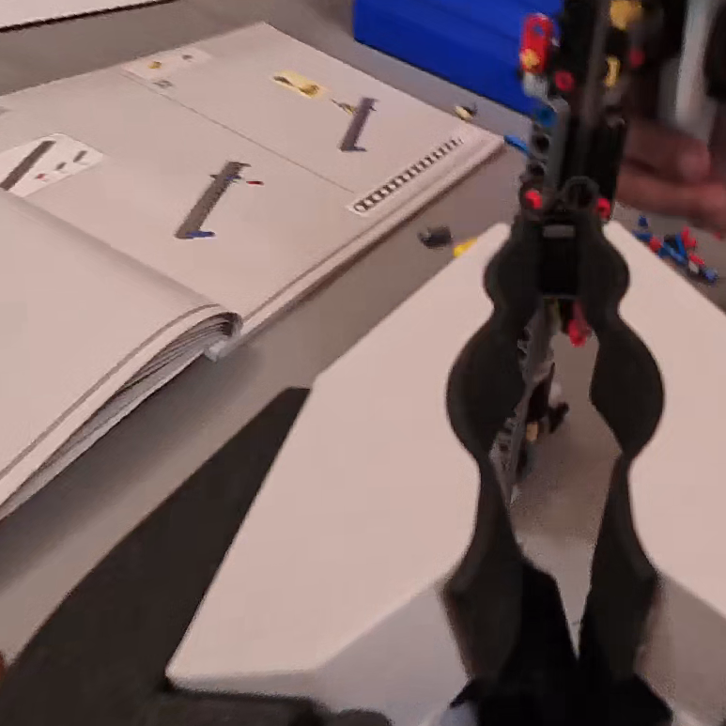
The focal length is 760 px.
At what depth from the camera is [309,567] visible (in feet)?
0.257

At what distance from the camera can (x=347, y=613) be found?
0.073 meters

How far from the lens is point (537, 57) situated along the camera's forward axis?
0.202m

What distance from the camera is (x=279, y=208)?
400 millimetres

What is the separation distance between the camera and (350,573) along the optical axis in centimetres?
7.7
